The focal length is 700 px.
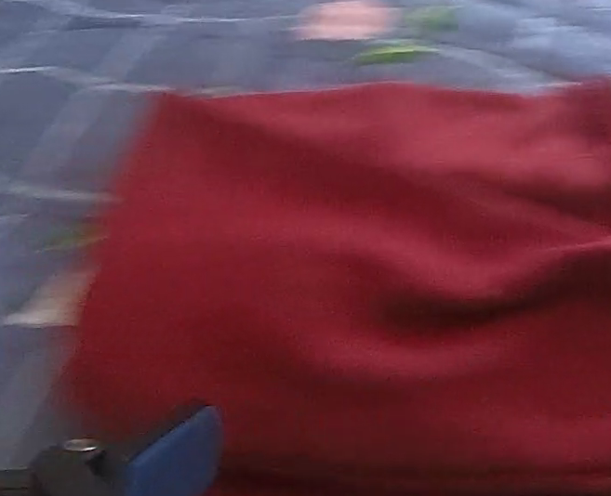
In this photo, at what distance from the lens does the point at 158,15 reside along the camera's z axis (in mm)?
359

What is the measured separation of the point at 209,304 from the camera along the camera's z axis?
21.5 cm

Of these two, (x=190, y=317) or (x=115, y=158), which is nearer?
(x=190, y=317)

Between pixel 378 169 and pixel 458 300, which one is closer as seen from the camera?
pixel 458 300

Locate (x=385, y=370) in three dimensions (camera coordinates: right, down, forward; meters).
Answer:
(0.022, 0.034, 0.190)

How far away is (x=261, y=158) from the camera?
26.4 cm

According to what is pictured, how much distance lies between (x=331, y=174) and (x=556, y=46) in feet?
0.58

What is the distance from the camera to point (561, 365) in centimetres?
19.6

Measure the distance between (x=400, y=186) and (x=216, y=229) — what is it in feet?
0.23

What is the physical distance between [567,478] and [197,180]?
0.16 metres

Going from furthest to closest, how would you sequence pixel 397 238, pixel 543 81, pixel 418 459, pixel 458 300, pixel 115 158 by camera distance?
1. pixel 543 81
2. pixel 115 158
3. pixel 397 238
4. pixel 458 300
5. pixel 418 459

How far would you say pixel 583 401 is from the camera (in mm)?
190

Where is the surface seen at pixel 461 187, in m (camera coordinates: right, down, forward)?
(0.057, -0.023, 0.252)

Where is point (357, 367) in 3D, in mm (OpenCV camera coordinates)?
(14, 33, 191)

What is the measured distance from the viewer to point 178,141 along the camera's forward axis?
10.59 inches

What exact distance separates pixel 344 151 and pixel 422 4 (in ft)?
0.50

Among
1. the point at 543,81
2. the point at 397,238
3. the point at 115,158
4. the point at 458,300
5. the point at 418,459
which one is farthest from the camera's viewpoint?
the point at 543,81

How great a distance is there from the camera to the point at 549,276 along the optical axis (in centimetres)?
20.4

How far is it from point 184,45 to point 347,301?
7.51 inches

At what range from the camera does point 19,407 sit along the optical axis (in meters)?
0.21

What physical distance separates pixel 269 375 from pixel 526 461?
7.5cm

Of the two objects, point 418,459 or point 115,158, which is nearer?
point 418,459

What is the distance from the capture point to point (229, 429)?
7.40 inches
